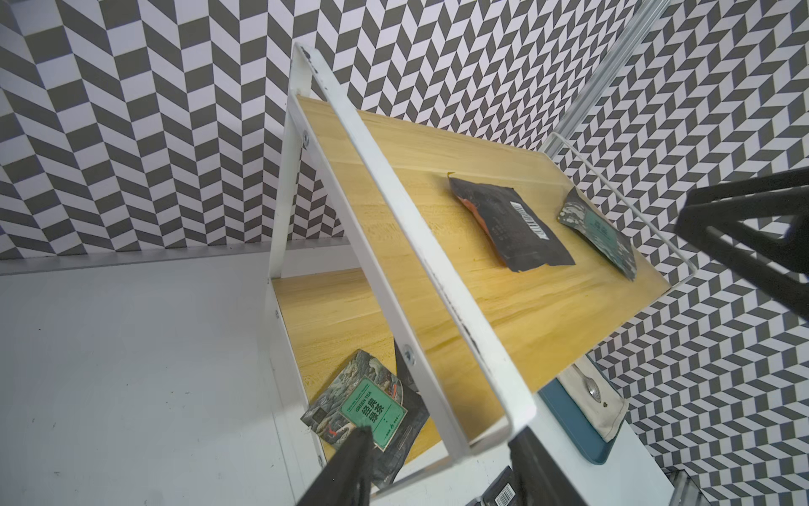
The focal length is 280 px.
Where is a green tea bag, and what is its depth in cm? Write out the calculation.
Location: (363, 402)
Opposite edges: (331, 383), (409, 450)
Size in pixels = sqrt((409 - 331)^2 + (450 - 383)^2) = 103 px
Real size: about 8.4 cm
Distance from the camera = focal length * real size / size in pixels = 280 * 8.4 / 103 = 22.8 cm
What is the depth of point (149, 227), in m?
0.382
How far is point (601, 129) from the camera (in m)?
0.650
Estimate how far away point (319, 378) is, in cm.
23.6
